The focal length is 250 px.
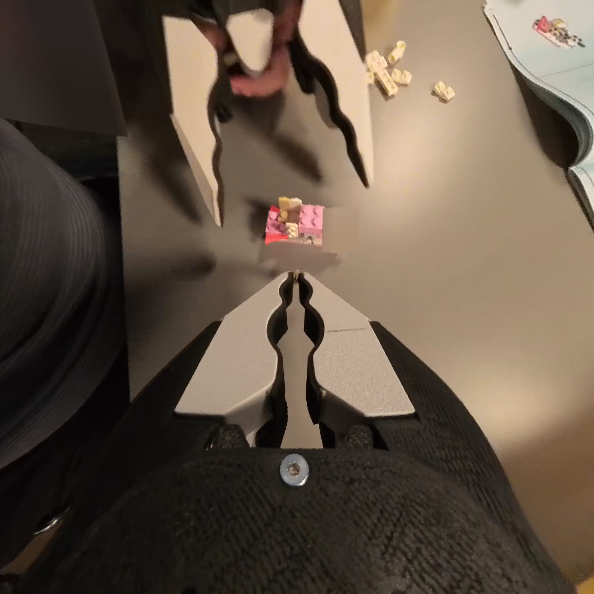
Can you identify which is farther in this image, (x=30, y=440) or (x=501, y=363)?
(x=30, y=440)

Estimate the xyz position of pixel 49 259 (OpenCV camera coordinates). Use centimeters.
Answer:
(-18.5, -2.8, 18.6)

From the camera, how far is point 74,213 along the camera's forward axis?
217mm

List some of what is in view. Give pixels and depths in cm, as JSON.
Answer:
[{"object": "loose cream bricks", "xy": [385, 75], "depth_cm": 21.8}, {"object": "open booklet", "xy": [546, 74], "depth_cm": 20.7}]

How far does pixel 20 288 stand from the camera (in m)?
0.165

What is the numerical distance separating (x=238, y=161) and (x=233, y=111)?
5.2 centimetres

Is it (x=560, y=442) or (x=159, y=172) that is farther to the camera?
(x=159, y=172)

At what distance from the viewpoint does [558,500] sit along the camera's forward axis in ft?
0.499

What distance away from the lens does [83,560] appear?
40 mm

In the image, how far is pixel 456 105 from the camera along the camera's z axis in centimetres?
21.3

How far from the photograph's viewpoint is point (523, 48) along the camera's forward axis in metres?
0.220

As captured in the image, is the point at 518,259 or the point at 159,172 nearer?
the point at 518,259

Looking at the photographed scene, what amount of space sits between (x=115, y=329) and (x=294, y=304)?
184 mm

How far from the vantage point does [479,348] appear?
173 millimetres

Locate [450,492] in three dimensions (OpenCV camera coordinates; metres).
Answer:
(0.029, 0.037, 0.047)

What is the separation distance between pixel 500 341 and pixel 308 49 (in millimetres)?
217

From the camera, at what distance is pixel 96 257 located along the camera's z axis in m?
0.228

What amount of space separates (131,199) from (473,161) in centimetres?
28.3
